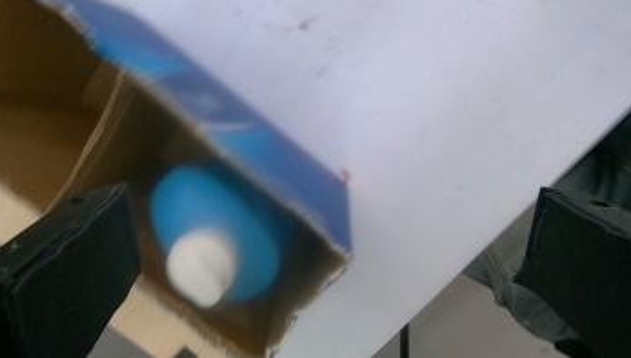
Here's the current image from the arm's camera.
Query: Estimate the camera's range to pixel (340, 342). In mm, please. Roughly is fine. Leave out the unit.
Result: 407
Query: Can you tell how far the bottle located at (219, 238) is from the camera (mm)? Roughly is fine. Leave out the unit.
Result: 186
Query: Distance of pixel (602, 131) from camera < 600 mm?
Result: Yes.
